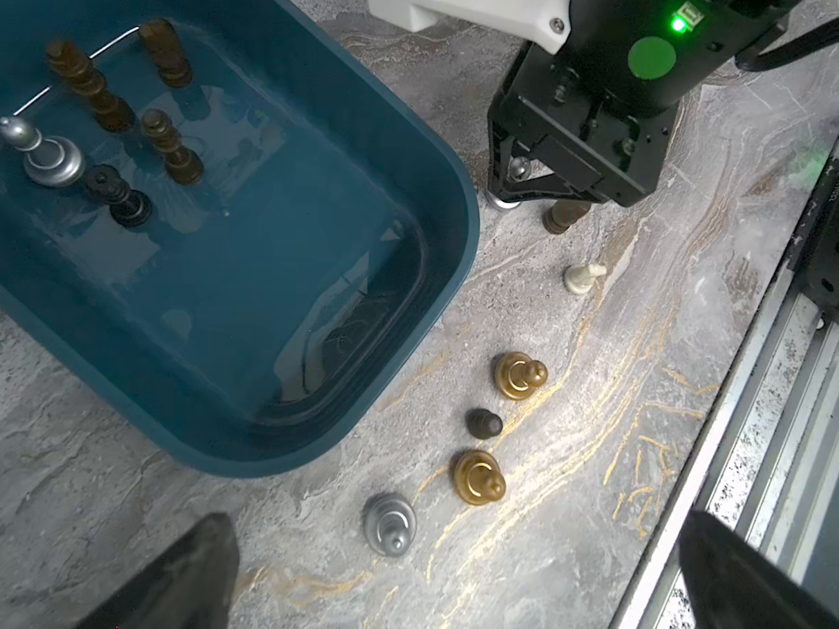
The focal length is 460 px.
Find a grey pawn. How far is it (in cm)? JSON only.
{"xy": [387, 518], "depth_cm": 22.3}
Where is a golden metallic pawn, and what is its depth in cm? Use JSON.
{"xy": [521, 374], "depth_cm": 23.6}
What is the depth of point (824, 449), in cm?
29.3
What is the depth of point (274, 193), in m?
0.26
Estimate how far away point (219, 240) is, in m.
0.24
